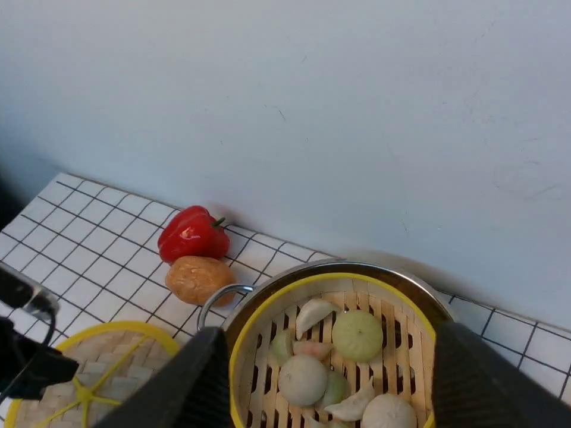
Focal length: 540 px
For point (x=67, y=280) and point (x=25, y=398), how much farther from the camera is the first? Answer: Approx. 10.7 inches
Need the closer of point (x=275, y=356) and point (x=536, y=224) to the camera. Answer: Point (x=536, y=224)
Which has more distance from the camera: point (x=424, y=379) or point (x=115, y=261)? Answer: Point (x=115, y=261)
